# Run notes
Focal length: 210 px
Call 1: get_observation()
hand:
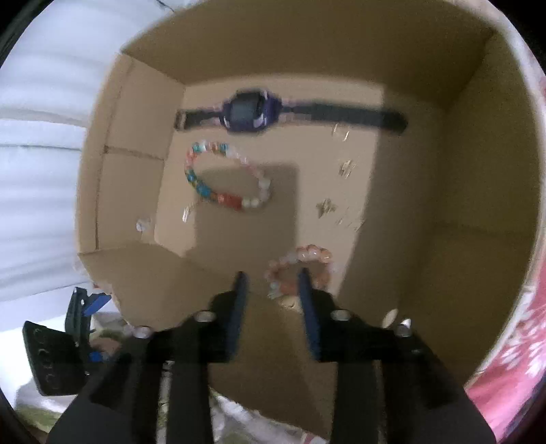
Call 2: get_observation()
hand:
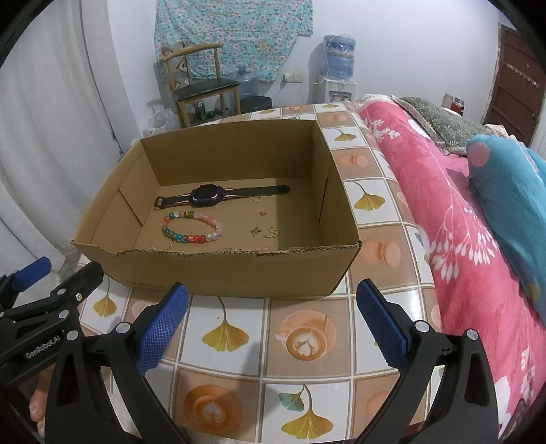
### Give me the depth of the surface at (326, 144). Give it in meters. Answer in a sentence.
The picture puts the surface at (326, 144) at a depth of 0.231m.

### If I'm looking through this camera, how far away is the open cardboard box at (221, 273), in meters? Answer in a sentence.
Measured from the camera, the open cardboard box at (221, 273) is 0.178m away.

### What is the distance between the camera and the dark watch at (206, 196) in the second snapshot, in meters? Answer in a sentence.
The distance between the lens and the dark watch at (206, 196) in the second snapshot is 0.320m.

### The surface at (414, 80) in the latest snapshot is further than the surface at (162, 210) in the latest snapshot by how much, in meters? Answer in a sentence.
Relative to the surface at (162, 210) in the latest snapshot, the surface at (414, 80) in the latest snapshot is further back by 0.917m.

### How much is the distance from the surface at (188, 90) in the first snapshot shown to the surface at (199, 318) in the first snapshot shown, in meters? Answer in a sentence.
The vector from the surface at (188, 90) in the first snapshot shown to the surface at (199, 318) in the first snapshot shown has a length of 0.274m.

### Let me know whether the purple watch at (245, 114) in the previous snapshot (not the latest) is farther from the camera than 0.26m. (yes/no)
No.

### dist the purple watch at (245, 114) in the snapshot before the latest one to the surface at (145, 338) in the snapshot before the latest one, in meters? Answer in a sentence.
The vector from the purple watch at (245, 114) in the snapshot before the latest one to the surface at (145, 338) in the snapshot before the latest one has a length of 0.201m.

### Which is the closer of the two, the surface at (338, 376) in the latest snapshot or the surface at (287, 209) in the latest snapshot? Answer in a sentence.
Of the two, the surface at (338, 376) in the latest snapshot and the surface at (287, 209) in the latest snapshot, the one nearest the camera is the surface at (338, 376) in the latest snapshot.

